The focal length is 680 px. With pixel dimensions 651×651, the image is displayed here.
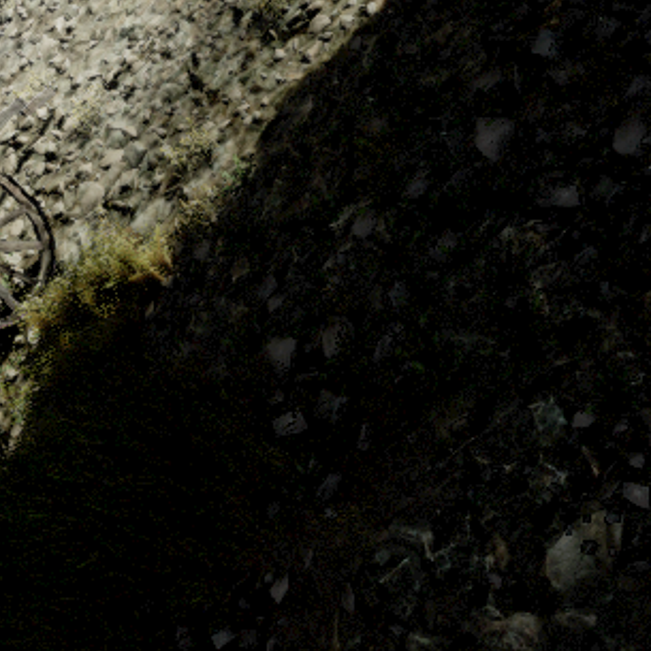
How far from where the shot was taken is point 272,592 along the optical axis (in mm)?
3085

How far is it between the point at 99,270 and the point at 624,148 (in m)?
3.30

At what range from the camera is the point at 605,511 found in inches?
91.1

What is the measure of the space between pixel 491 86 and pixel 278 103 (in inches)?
66.0

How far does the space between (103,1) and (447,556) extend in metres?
6.58

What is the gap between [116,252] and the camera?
4.89m

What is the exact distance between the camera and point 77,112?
6.29 metres

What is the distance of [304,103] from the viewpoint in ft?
15.6

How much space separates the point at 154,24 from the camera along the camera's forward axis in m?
6.58

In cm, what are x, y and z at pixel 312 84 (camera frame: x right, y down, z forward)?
(-1, -149, 479)

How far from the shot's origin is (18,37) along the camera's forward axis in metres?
8.30

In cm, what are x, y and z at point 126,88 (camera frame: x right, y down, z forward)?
(-148, -182, 635)

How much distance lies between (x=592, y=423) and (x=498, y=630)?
2.89ft

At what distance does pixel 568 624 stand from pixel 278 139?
3.53 meters

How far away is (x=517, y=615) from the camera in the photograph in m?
2.34

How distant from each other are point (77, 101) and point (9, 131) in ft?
3.18

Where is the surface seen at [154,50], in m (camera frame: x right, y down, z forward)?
(-1.26, -2.13, 6.34)

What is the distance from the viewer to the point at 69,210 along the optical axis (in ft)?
19.7
